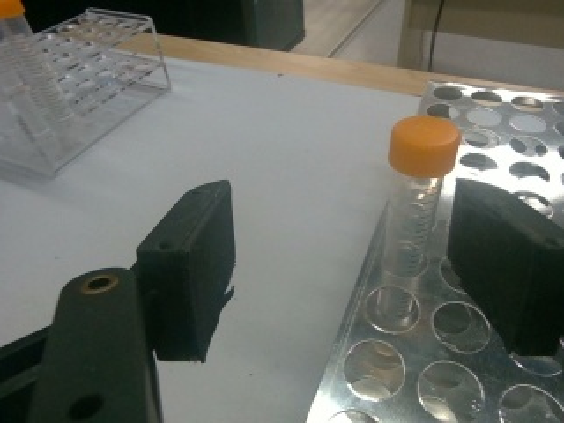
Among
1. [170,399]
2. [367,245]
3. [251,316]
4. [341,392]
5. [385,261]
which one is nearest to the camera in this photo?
[341,392]

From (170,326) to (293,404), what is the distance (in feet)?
0.432

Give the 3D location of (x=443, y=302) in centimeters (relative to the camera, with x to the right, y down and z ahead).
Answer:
(5.8, 3.3, 13.3)

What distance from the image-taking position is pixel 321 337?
206 mm

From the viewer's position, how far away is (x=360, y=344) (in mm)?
126

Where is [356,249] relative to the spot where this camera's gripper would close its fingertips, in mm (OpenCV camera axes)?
(30, 18, 135)

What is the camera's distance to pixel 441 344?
122 millimetres

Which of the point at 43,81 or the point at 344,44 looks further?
the point at 344,44

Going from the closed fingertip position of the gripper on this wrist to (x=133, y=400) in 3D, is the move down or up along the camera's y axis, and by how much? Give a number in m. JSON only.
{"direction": "down", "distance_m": 0.017}

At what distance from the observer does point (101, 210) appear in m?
0.292

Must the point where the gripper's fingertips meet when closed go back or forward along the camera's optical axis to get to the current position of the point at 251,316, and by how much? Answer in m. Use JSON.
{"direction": "forward", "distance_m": 0.108}

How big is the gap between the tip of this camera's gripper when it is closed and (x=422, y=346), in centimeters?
4.8

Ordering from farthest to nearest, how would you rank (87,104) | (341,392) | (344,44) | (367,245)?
(344,44) → (87,104) → (367,245) → (341,392)

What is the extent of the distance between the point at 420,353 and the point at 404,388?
13mm

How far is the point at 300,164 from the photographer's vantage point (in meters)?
0.312

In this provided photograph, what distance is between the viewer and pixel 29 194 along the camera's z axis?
1.023 ft

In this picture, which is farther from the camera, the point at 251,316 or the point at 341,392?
the point at 251,316

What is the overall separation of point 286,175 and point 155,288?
0.236 meters

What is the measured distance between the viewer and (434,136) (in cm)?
11.0

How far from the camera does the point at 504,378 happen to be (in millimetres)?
112

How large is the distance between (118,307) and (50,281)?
8.70 inches

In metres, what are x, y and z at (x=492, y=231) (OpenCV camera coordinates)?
(0.046, 0.004, 0.080)

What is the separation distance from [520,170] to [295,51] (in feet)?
6.868

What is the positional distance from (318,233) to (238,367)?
100 mm

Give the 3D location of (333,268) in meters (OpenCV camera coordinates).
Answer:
(0.033, 0.036, 0.237)

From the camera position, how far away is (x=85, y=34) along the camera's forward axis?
14.14 inches

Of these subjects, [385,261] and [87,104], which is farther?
[87,104]
